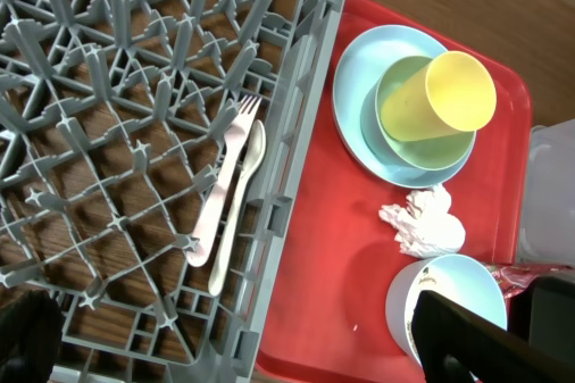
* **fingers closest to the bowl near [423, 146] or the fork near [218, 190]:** The fork.
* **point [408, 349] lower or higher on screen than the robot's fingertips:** Lower.
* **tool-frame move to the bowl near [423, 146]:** 8 inches to the right, 3 inches down, 12 inches forward.
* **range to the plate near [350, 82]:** 16 inches.
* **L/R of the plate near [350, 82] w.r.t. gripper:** Right.
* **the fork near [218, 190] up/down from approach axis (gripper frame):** 3 inches down.
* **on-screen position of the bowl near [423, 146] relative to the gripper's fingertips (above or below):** Above.
